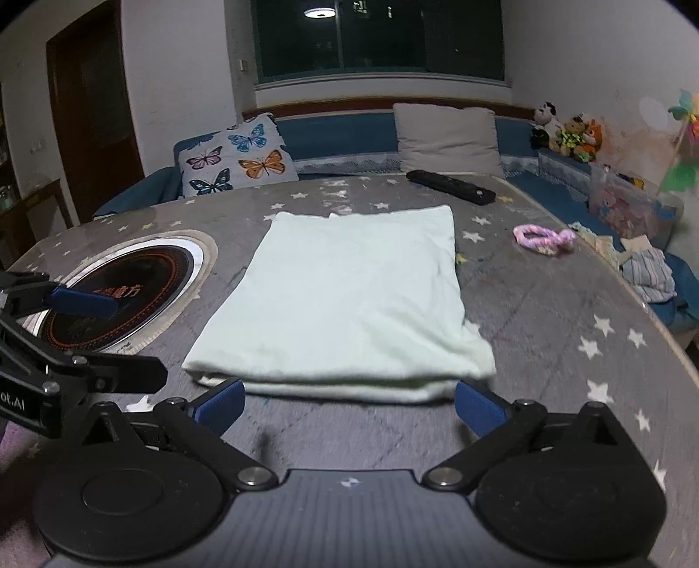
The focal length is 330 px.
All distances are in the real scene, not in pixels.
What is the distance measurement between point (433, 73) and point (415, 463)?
2772 millimetres

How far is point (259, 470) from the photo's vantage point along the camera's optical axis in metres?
0.058

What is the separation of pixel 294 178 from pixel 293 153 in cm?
26.2

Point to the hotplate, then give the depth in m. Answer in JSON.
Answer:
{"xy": [127, 292], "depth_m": 0.318}

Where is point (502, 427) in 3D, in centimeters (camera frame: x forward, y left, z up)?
(7.4, -4.0, -3.3)

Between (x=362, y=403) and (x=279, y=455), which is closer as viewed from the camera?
(x=279, y=455)

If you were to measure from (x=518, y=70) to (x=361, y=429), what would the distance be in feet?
9.338

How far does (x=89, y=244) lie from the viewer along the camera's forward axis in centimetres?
47.0

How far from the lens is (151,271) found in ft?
1.162

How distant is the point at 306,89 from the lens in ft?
6.855

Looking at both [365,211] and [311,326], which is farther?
[365,211]

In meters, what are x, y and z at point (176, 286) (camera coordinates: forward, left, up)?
(0.318, 0.187, 0.018)

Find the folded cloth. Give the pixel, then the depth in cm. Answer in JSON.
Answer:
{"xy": [349, 306], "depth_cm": 21.3}

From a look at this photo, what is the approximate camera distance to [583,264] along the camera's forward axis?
0.965 ft

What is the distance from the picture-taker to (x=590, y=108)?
1195mm

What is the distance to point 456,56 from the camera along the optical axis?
6.616ft

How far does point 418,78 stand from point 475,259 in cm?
245.0

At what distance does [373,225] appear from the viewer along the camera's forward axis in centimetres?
31.0

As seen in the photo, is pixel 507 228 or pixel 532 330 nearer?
pixel 532 330
